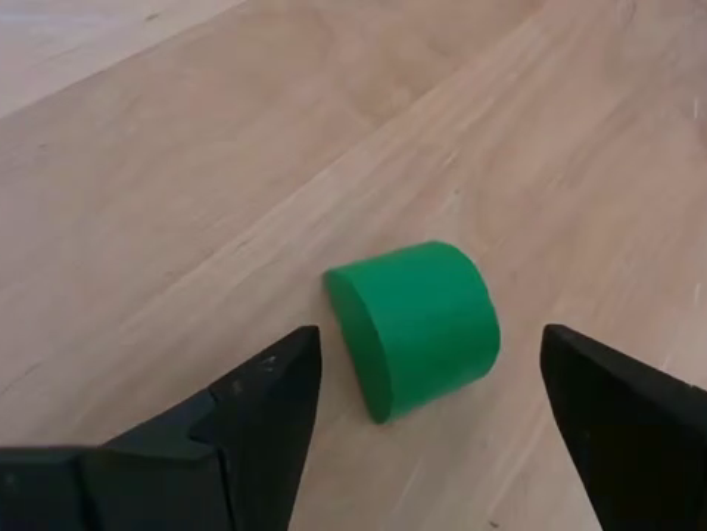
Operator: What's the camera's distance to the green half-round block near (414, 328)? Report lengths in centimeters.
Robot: Depth: 9.9 centimeters.
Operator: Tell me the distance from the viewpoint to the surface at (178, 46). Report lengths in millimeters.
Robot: Looks like 116 millimeters.
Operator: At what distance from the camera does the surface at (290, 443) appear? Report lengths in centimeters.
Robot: 8.5 centimeters, roughly.
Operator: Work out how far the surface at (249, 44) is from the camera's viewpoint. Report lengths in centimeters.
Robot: About 12.3 centimeters from the camera.
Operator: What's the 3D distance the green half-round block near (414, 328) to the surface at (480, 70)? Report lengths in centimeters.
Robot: That's roughly 9.6 centimeters.
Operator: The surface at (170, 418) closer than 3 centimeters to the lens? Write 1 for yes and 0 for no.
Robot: 0
